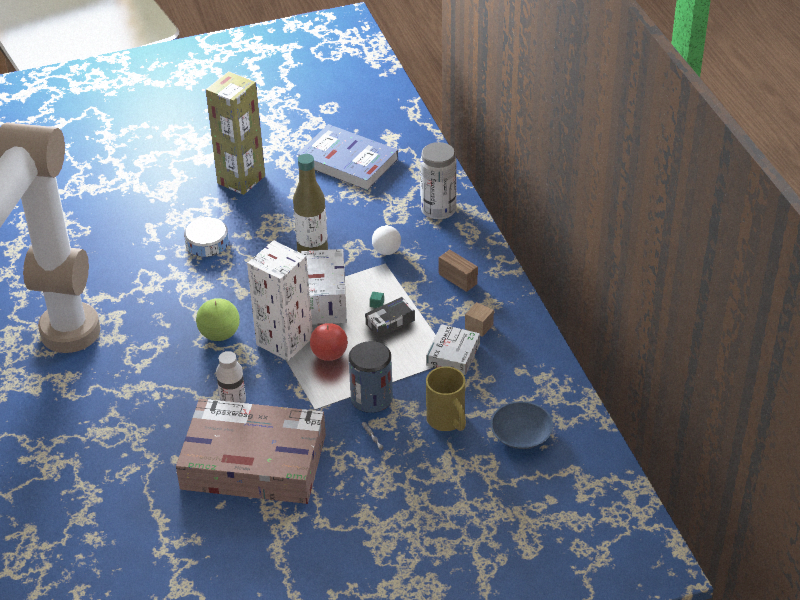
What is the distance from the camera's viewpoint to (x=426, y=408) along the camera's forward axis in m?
2.70

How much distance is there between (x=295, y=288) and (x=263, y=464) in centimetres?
34.0

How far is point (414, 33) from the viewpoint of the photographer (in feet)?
16.25

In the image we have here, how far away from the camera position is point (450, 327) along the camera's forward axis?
2837 millimetres

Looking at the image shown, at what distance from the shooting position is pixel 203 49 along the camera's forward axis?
3557 mm

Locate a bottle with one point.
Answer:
(230, 378)

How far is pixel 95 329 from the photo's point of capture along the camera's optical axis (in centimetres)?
285.7

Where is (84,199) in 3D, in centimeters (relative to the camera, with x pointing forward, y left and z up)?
(317.2, 64.0, 20.4)

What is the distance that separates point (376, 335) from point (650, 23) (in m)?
0.74

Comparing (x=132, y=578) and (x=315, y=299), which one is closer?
(x=132, y=578)

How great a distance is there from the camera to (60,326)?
2.83m

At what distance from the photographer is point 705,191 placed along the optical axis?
2602mm

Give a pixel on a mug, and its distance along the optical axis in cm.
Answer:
[445,399], 263.9 cm

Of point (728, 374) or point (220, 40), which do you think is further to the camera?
point (220, 40)

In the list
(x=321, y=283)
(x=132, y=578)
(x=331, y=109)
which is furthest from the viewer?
(x=331, y=109)

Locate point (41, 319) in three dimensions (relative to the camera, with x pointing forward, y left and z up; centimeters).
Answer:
(286.6, 65.7, -3.6)

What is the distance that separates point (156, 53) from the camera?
354.9 cm

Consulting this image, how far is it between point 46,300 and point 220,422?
16.69 inches

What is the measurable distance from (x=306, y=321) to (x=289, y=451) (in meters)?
0.32
